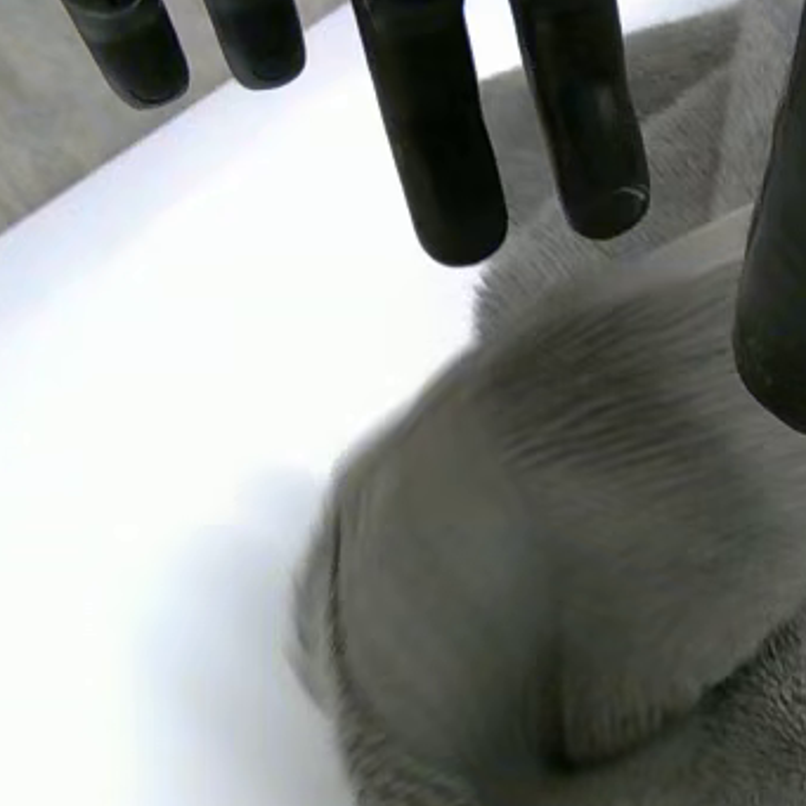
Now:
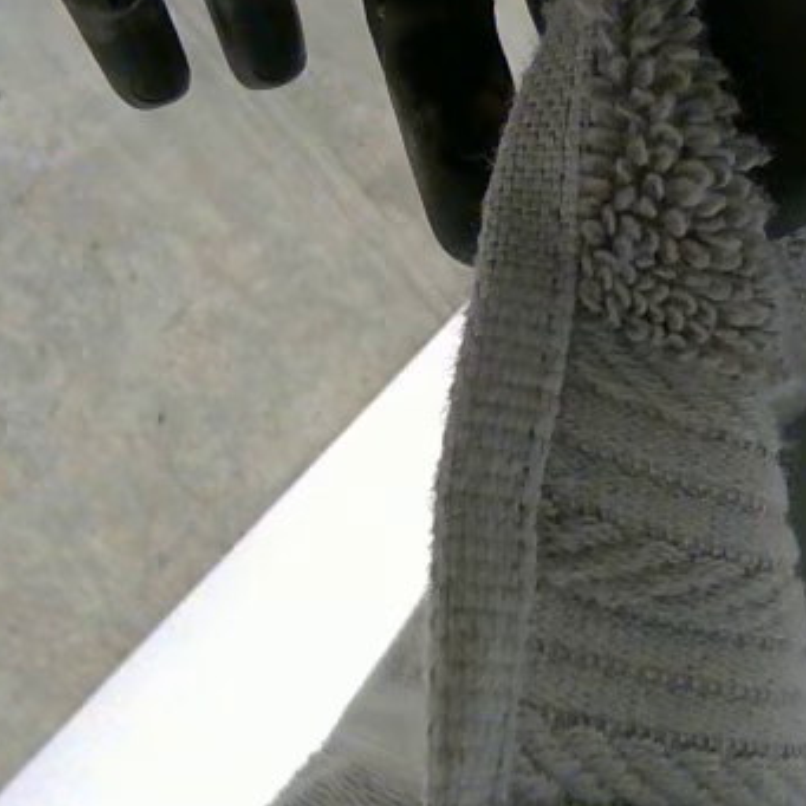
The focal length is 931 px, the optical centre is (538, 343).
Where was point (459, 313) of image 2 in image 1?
[33, 215]
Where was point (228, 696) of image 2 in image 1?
out of view
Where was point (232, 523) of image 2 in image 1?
out of view
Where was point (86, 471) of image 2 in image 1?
out of view
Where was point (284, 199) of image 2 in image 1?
out of view
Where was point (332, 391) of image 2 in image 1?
out of view
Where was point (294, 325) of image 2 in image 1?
out of view
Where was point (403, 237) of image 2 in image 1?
out of view
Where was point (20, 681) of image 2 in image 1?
out of view
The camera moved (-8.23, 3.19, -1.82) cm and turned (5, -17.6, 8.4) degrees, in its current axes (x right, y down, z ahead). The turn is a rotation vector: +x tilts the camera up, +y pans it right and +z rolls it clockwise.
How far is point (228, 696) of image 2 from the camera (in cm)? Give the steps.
In image 1: out of view, so can't triangulate
Depth by eye: about 50.6 cm
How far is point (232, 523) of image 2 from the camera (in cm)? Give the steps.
In image 1: out of view, so can't triangulate
Depth by eye: about 65.8 cm
